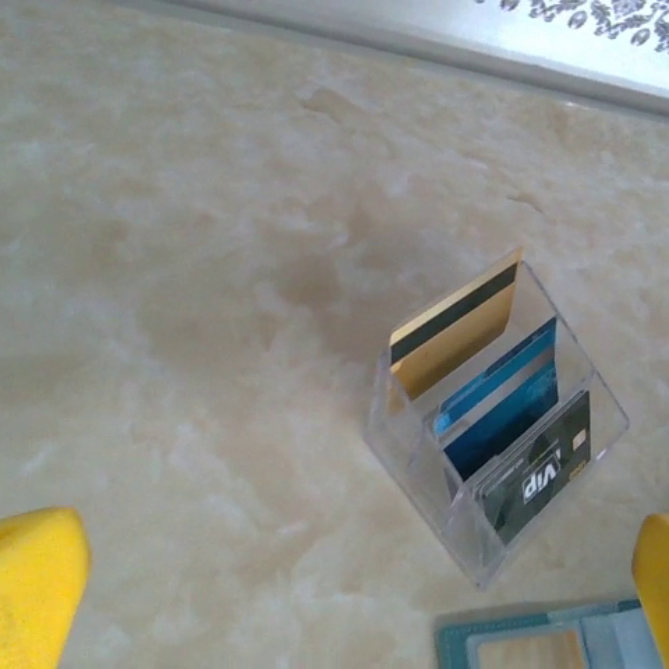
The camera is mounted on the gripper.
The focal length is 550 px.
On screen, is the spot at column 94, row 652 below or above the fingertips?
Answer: In the picture, the spot at column 94, row 652 is below the fingertips.
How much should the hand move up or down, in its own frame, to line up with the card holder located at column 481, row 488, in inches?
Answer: You'd move 3.6 in down.
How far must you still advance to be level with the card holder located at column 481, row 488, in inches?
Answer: 4.7 in in the pointing direction.
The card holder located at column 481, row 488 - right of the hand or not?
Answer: yes
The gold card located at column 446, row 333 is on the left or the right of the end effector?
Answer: That's right.
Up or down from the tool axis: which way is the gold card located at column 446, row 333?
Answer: It's down.
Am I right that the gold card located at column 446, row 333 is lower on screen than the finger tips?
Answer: No.
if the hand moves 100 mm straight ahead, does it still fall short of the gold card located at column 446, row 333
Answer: yes
